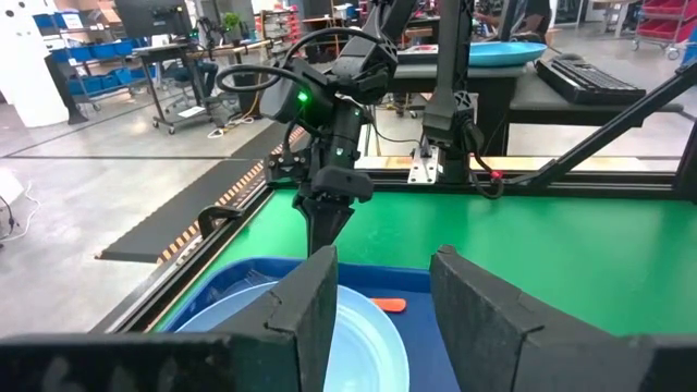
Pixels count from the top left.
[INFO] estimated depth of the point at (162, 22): 368.5 cm
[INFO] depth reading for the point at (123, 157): 370.2 cm
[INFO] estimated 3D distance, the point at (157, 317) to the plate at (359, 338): 26.8 cm
